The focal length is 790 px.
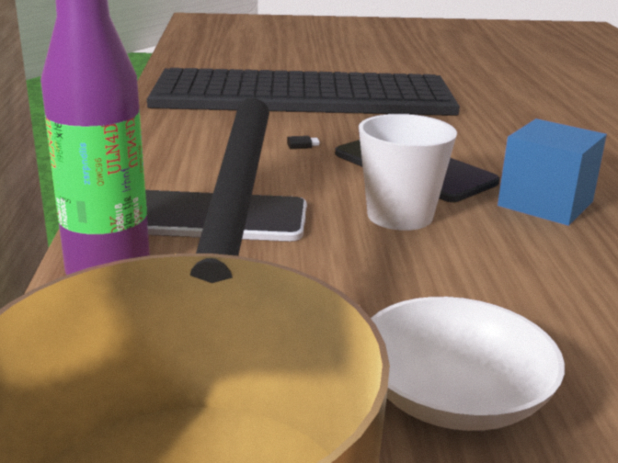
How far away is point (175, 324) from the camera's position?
0.401m

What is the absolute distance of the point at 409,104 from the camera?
0.902m

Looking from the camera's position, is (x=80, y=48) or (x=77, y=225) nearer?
(x=80, y=48)

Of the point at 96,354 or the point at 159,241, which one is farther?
the point at 159,241

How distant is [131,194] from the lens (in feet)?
1.732

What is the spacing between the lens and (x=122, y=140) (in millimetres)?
507

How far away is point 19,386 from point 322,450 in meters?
0.149

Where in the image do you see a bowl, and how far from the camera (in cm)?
[467,363], 46.6 cm

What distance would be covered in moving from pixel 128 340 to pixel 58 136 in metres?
0.170

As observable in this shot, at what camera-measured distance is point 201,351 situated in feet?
1.342

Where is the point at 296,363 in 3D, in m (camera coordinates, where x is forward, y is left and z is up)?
(0.393, 0.006, -0.066)

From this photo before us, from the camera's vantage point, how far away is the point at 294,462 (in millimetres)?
388

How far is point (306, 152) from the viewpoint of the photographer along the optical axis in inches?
30.99

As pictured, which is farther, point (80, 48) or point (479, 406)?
point (80, 48)

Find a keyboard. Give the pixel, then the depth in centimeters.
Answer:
(303, 91), 93.2 centimeters

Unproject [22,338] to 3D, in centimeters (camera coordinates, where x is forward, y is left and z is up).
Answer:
(35.0, 12.7, -4.8)

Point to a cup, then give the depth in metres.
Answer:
(404,168), 0.602 metres

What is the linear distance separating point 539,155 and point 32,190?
43.81 inches

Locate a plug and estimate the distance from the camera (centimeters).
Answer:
(302,141), 79.2 centimeters

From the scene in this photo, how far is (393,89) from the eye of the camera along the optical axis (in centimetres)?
94.2

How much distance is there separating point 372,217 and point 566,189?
0.160m
